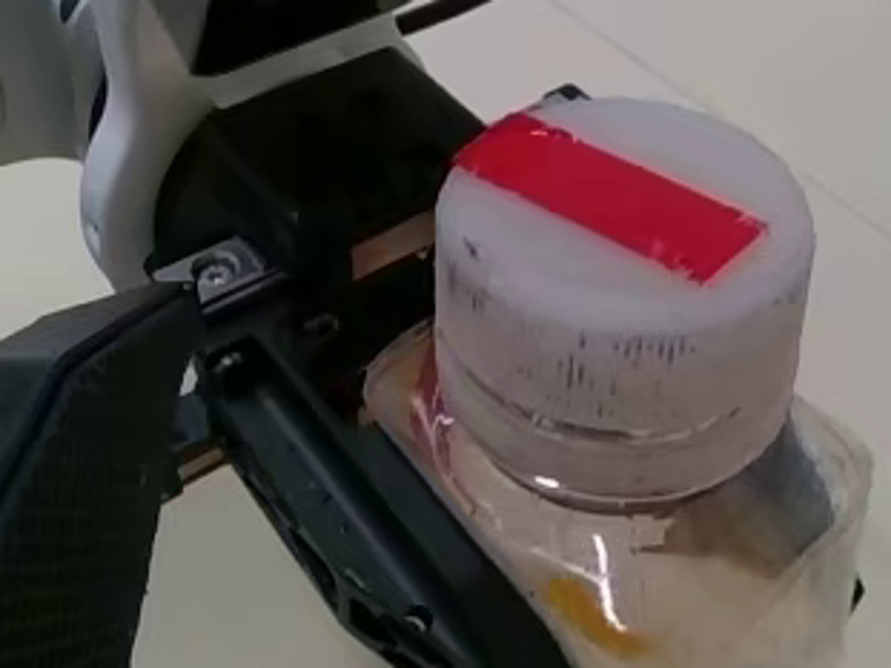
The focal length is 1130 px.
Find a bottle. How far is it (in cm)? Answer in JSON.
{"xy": [591, 397], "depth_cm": 11.0}
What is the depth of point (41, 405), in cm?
7.3
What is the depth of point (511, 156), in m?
0.123
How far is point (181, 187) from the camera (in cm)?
17.9
